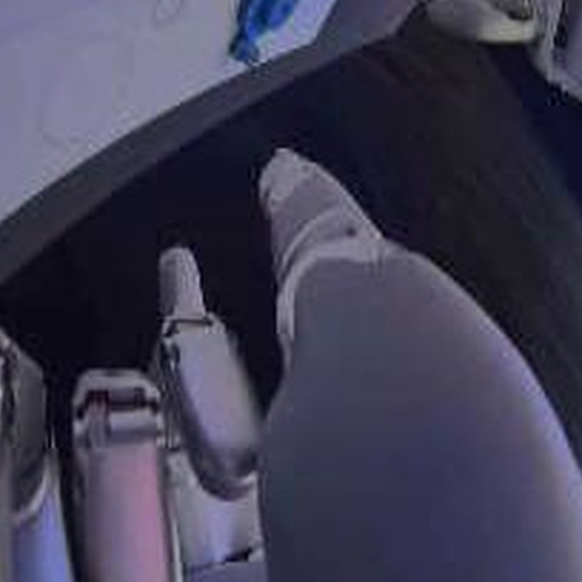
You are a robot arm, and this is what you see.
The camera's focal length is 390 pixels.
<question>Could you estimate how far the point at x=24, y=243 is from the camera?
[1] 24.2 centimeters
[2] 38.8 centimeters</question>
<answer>[1] 24.2 centimeters</answer>
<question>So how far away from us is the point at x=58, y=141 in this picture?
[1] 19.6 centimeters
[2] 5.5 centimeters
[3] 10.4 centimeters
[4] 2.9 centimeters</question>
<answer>[1] 19.6 centimeters</answer>
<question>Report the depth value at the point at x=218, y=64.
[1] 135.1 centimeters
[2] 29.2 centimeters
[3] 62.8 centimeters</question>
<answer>[2] 29.2 centimeters</answer>
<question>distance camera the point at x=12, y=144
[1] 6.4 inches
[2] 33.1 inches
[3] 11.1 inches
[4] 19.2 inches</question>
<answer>[1] 6.4 inches</answer>
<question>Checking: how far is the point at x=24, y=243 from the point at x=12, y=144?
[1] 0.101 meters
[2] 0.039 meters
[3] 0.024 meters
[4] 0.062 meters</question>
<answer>[1] 0.101 meters</answer>
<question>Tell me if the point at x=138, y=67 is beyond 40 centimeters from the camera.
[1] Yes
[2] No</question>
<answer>[2] No</answer>
